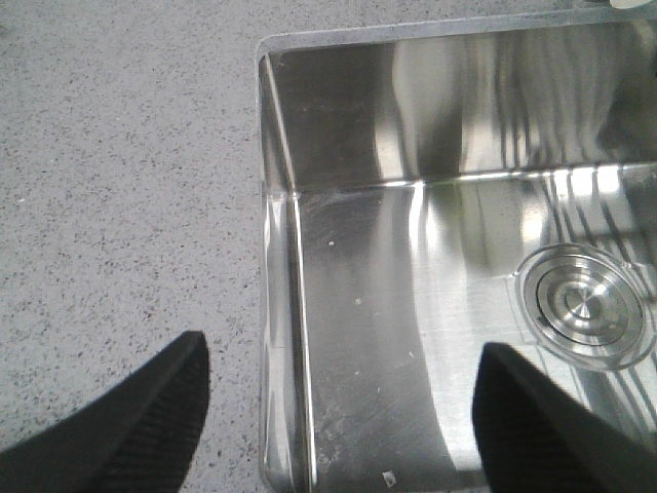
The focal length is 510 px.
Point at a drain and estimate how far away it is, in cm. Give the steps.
Position in the image: (580, 300)
Endpoints: (565, 244), (599, 367)
Size in the image = √((599 - 565)² + (367 - 244)²) = 128 px
Actual size ≈ 12.6 cm
Distance = focal length · actual size / size in the image = 510 · 12.6 / 128 = 50.2 cm
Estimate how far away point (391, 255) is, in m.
0.522
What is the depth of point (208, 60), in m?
0.397
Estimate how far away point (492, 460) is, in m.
0.103
